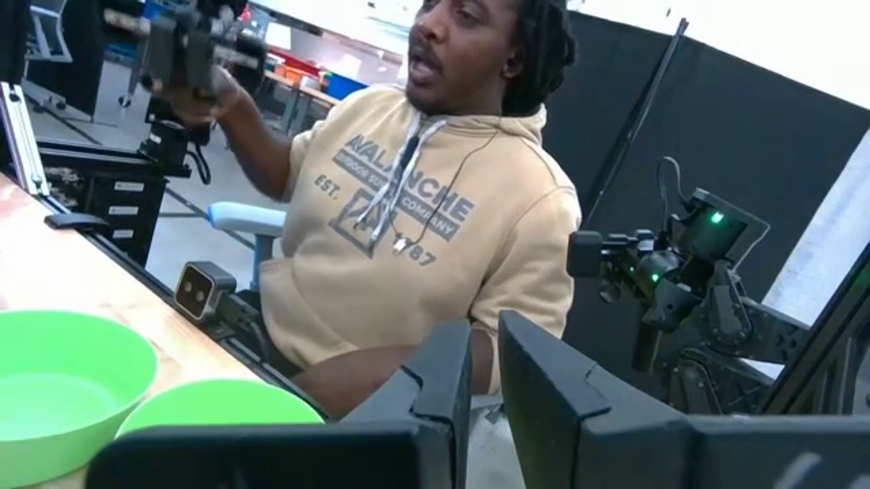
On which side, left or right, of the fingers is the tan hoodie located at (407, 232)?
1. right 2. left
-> 2.
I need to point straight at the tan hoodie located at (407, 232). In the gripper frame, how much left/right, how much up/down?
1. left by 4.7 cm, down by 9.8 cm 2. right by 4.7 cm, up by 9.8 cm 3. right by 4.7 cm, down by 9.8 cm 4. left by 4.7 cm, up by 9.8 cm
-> 1.
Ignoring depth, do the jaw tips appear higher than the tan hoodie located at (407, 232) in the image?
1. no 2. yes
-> 1.
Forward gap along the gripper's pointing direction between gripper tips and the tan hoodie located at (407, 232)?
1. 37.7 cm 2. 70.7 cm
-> 1.
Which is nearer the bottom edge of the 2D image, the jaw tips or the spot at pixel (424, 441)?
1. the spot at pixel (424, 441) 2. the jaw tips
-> 1.
